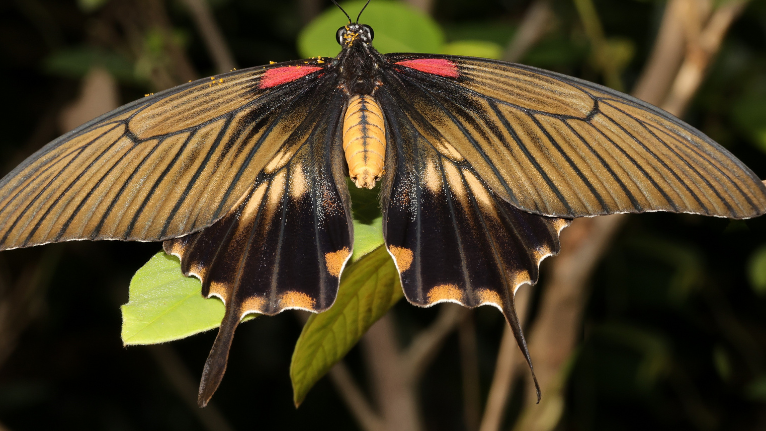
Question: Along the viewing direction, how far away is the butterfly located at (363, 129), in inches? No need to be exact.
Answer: 7

